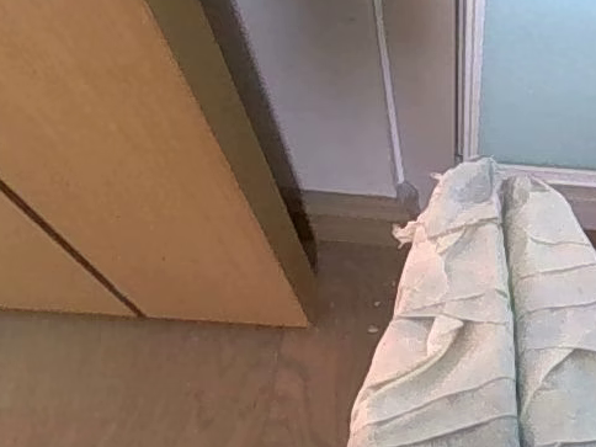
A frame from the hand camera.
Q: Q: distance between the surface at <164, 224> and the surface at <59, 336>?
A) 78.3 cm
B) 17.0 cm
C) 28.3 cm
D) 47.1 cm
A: C
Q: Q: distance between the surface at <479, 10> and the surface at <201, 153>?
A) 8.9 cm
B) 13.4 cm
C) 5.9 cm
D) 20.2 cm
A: D
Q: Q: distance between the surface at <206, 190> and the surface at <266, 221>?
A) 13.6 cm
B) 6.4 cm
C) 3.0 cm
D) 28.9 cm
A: B
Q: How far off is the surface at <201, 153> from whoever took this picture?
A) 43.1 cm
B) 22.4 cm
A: A
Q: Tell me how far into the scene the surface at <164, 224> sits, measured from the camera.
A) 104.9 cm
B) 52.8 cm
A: B
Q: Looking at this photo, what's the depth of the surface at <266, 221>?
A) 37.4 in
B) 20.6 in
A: B
